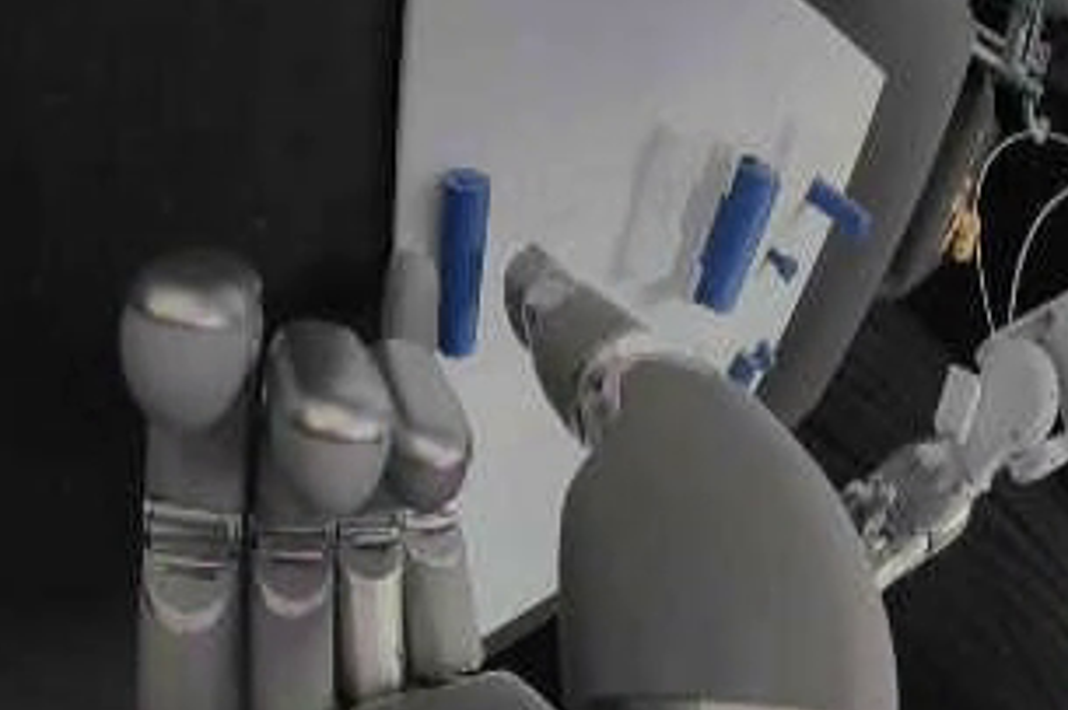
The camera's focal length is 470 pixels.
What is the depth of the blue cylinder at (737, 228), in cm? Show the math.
Real size ≈ 5.9 cm
Edges: (710, 304), (762, 163)
Size in the image = √((762 − 710)² + (304 − 163)²) = 150 px
Depth = focal length × real size / size in the image = 470 × 5.9 / 150 = 18.5 cm
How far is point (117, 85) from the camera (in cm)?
8.2
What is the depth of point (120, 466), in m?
0.134
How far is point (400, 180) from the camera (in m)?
0.131
